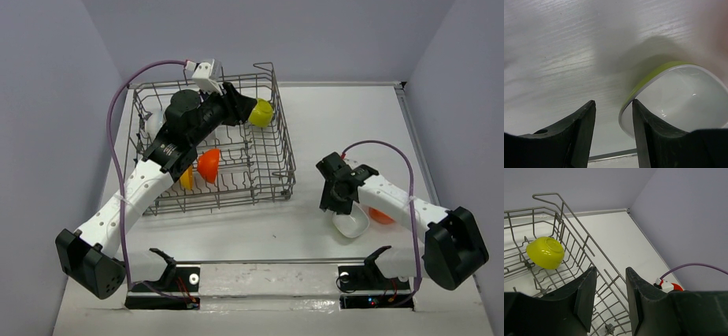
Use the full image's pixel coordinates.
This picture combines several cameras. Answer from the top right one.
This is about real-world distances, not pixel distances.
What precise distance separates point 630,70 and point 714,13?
9.7 cm

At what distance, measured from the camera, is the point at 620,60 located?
0.163 meters

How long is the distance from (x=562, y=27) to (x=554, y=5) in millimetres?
20

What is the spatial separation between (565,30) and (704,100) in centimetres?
17.3

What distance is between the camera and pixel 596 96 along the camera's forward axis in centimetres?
18.7

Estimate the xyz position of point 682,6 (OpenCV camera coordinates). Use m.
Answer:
(0.061, -0.071, 0.136)

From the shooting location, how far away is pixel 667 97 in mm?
184

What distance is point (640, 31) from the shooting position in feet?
0.484

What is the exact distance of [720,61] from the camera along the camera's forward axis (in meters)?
0.163

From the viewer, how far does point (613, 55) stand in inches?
6.31

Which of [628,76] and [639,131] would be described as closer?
[639,131]

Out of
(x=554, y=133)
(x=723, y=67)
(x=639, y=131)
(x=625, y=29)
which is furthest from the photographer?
(x=723, y=67)

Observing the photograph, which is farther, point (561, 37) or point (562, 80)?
point (562, 80)

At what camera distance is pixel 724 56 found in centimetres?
16.0

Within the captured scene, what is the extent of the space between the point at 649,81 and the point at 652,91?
0.118 feet

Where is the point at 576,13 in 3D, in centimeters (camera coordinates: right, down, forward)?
(-3.7, -6.6, 14.0)

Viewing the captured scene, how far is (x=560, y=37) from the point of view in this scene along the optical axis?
0.152 metres
